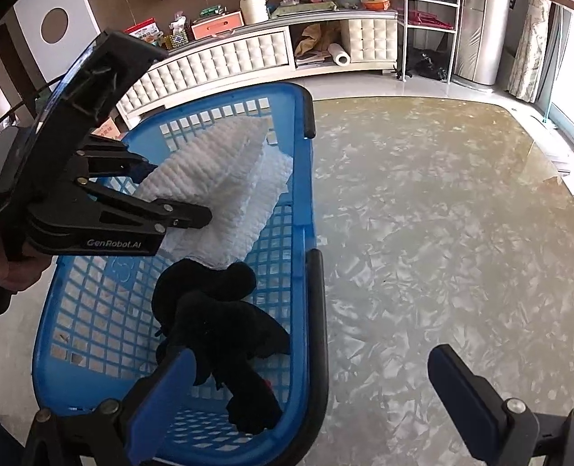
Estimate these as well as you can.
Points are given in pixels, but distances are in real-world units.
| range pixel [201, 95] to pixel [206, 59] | 23cm |
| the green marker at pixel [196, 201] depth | green marker not found |
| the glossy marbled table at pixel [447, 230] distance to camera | 26cm |
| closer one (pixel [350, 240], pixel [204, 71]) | pixel [350, 240] |
